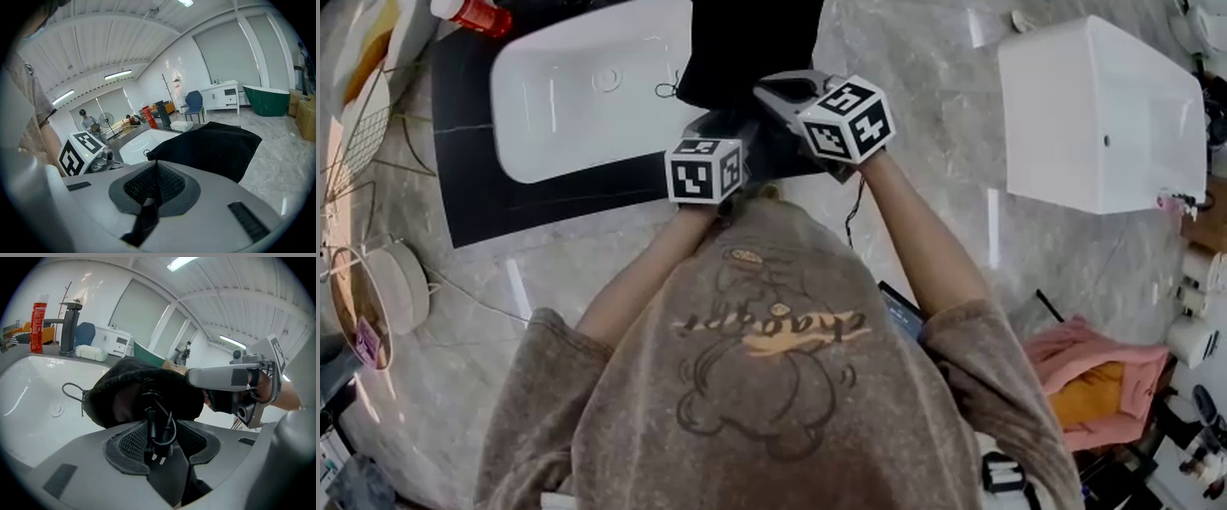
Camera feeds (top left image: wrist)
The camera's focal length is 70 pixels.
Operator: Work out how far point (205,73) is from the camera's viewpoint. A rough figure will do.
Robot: 1.9 meters
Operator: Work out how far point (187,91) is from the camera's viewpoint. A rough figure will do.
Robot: 2.7 meters
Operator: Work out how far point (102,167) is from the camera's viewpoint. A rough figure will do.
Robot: 0.1 meters
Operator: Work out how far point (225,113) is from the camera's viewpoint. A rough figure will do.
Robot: 1.6 meters
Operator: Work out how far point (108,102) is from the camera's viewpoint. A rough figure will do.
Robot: 4.0 meters
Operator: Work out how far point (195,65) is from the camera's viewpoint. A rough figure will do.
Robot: 1.9 meters
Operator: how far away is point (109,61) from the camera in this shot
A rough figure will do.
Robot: 1.9 meters
